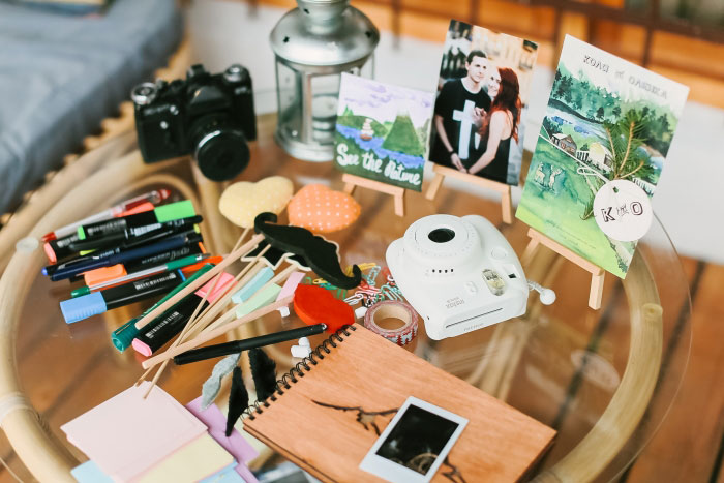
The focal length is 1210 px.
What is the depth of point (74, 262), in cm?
106.4
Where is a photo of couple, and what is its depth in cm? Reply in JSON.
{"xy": [481, 102], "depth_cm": 106.5}
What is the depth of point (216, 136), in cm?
114.9
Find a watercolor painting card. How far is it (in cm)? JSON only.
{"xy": [598, 148], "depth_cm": 98.3}
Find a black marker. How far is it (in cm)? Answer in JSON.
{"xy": [246, 343], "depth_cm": 98.4}
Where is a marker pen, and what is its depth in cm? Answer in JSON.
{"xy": [125, 254], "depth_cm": 107.2}
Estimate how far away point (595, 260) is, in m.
1.019
